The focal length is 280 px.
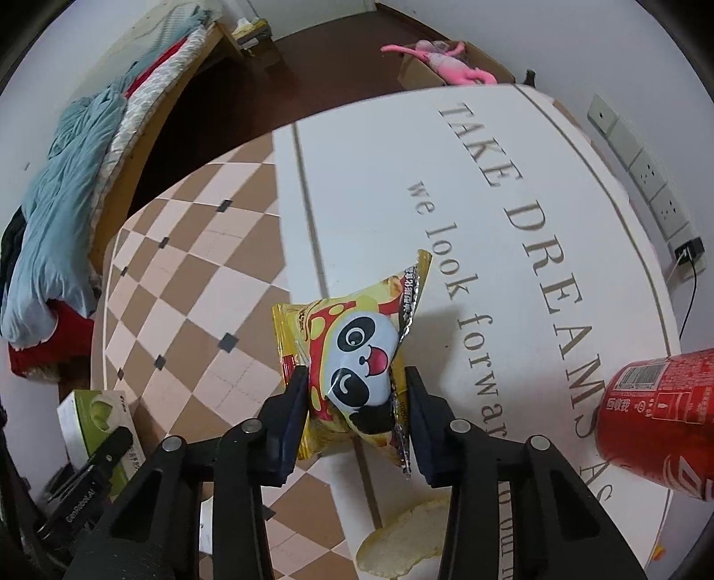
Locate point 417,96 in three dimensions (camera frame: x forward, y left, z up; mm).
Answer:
(187, -55, 181)

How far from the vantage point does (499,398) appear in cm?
12.2

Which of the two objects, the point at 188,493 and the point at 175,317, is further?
the point at 175,317

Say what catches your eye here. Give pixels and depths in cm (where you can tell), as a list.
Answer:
- pink toy (446, 62)
- red soda can (659, 414)
- yellow snack bag (351, 353): 10.0 cm
- pale cracker (401, 539)
- table (401, 178): 16.8 cm
- green box (98, 424)

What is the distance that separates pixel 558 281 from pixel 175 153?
63.34 inches

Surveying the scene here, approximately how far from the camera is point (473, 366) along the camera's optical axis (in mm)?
130

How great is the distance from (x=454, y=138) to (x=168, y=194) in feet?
0.969

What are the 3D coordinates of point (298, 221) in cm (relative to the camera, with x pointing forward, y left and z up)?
(17.9, 3.8, 5.6)

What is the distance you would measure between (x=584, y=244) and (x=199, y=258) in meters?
0.281

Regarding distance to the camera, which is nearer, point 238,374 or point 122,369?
point 238,374

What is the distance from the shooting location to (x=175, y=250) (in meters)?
0.210

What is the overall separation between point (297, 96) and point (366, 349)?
1236 millimetres

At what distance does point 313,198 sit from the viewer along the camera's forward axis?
18.1cm

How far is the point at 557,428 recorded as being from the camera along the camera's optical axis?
108mm

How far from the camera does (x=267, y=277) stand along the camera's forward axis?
0.174 m

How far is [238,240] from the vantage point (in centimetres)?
19.0

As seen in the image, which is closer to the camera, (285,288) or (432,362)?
(432,362)

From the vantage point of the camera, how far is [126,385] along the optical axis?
7.48 inches
